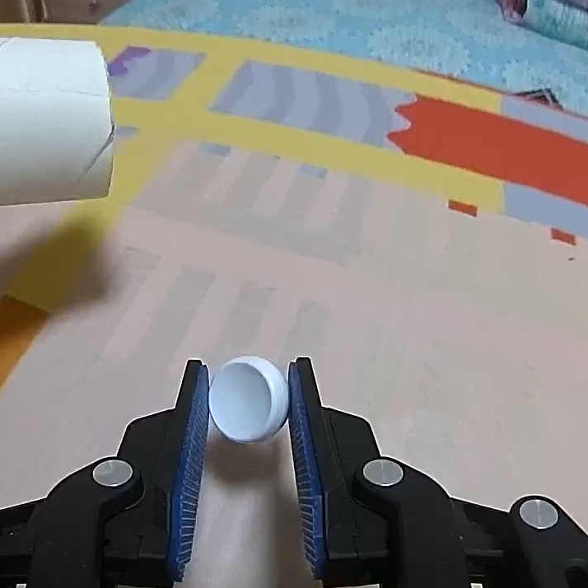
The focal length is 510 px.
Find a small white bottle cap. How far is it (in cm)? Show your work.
Pixel: (246, 394)
Opposite edges: (248, 356), (248, 443)
Size in the image = 443 - 356 = 87 px
True size ≈ 2.0 cm
Distance = focal length × true size / size in the image = 510 × 2.0 / 87 = 11.7 cm
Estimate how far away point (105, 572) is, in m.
0.062
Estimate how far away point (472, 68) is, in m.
0.894
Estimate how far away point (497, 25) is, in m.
1.090
